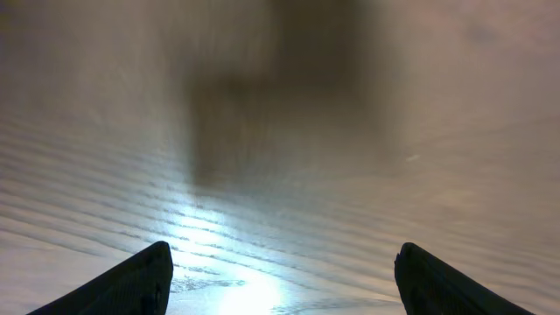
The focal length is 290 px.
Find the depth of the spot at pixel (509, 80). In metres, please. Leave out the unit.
0.188
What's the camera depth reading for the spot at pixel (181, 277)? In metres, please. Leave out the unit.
0.172
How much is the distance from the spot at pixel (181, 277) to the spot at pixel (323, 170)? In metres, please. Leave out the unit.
0.109
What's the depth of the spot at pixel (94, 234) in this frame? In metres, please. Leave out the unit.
0.163
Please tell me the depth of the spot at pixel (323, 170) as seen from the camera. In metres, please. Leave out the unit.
0.177
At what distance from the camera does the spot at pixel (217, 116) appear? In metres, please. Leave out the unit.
0.166
